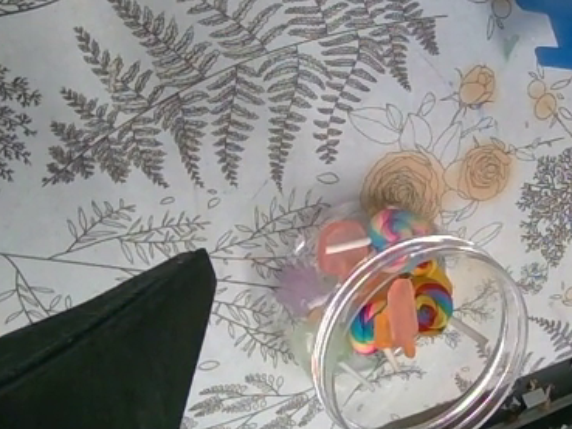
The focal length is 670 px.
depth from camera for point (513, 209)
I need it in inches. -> 11.9
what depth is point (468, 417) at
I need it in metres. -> 0.256
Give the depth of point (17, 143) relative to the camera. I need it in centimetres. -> 24.0
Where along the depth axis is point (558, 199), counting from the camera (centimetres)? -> 30.9
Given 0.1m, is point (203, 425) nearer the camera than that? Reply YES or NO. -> NO.
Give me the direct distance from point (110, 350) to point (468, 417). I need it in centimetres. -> 18.7
